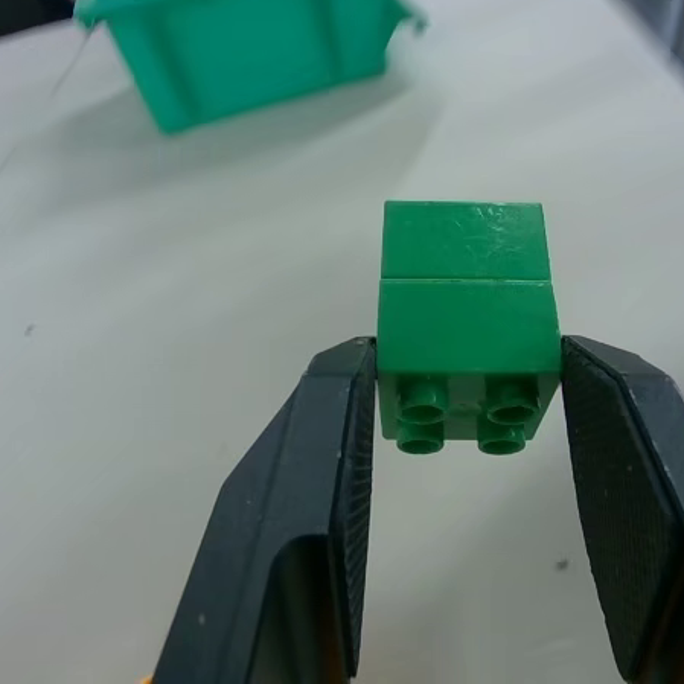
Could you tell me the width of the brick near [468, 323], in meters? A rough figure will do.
0.03
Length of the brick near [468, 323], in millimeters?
43
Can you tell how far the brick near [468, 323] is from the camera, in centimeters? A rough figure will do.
10
